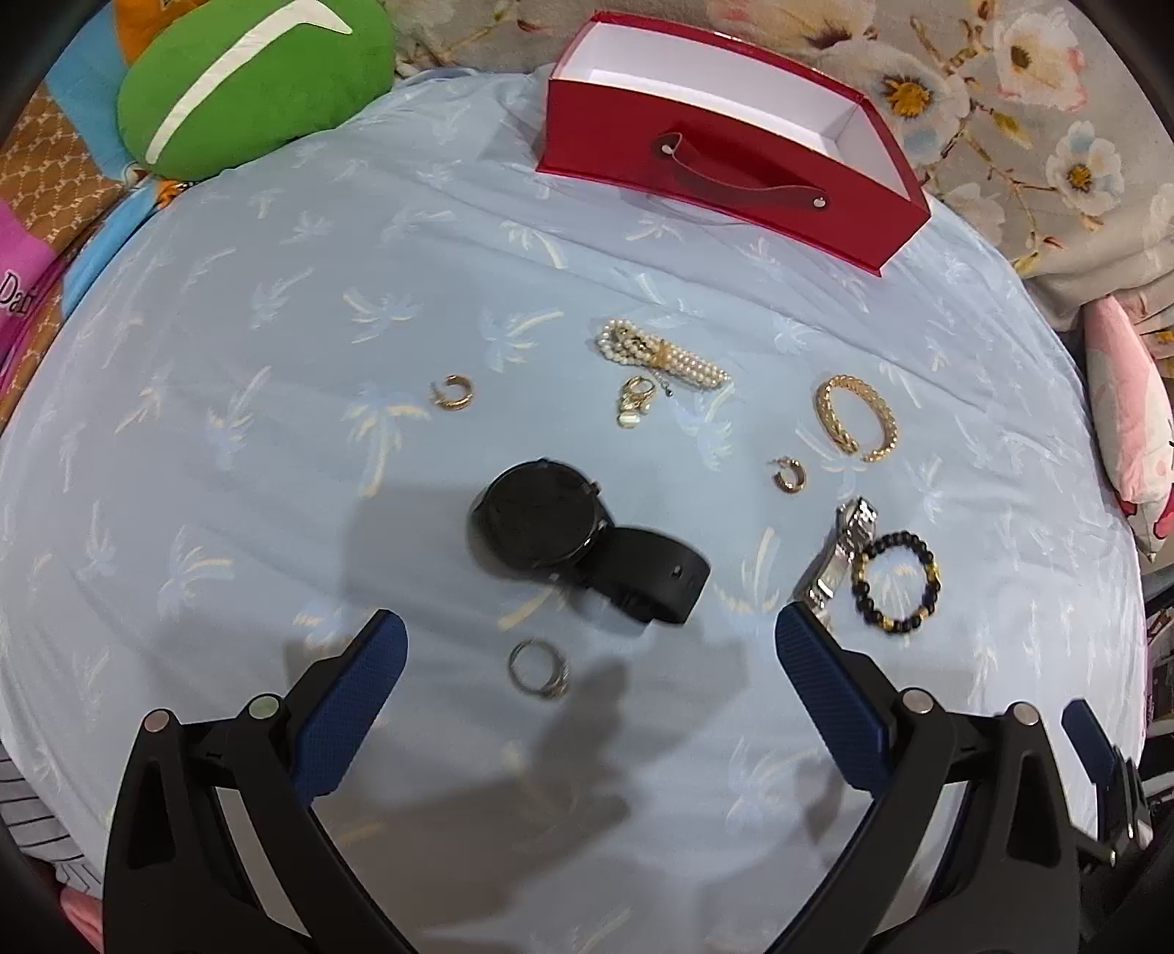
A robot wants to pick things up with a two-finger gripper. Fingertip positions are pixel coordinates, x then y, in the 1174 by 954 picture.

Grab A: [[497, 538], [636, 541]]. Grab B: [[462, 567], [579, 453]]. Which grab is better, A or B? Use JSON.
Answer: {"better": "B", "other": "too_narrow"}

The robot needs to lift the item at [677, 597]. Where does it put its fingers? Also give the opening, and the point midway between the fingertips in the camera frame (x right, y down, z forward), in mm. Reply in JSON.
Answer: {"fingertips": [[548, 616], [635, 491]], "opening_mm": 62, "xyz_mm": [3, 28, 171]}

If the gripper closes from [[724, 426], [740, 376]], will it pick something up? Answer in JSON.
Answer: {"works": false, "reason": "misses"}

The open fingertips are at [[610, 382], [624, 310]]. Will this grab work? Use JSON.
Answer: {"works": false, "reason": "slips"}

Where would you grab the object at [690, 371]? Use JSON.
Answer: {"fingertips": [[654, 385], [673, 334]]}

